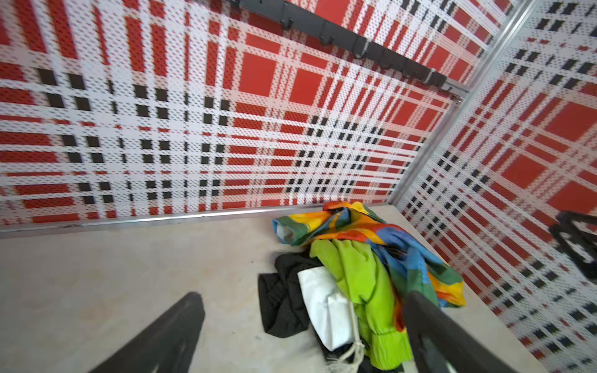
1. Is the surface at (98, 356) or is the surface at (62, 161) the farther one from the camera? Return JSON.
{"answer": "surface at (62, 161)"}
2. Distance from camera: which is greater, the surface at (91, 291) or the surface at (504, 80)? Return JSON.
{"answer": "surface at (504, 80)"}
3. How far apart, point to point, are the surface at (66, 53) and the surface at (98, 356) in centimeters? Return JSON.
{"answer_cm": 41.0}
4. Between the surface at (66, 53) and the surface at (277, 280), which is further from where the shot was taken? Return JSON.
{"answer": "surface at (277, 280)"}
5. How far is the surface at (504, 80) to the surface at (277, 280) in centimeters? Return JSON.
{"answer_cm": 83.2}
